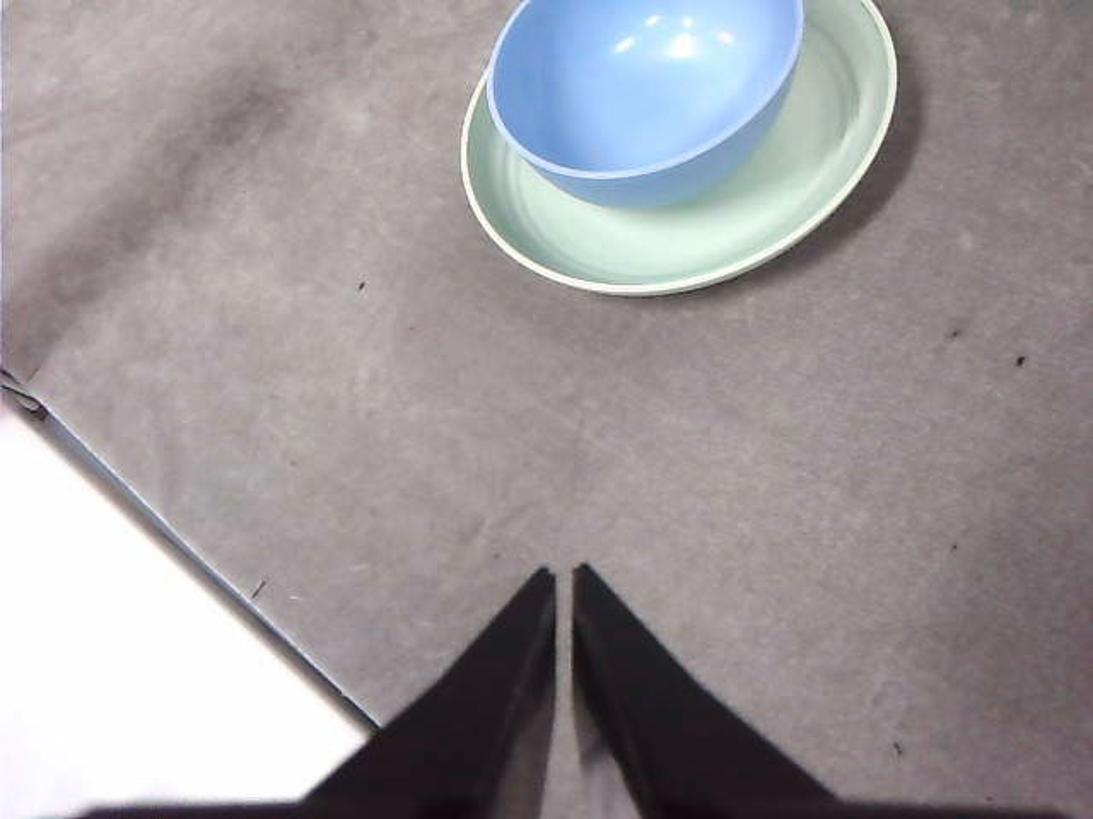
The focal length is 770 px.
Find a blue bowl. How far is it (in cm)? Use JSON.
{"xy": [636, 101], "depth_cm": 37.9}
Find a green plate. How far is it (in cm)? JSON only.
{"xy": [689, 246], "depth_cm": 34.2}
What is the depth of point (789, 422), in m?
0.306
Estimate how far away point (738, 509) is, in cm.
29.9
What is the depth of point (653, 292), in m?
0.324
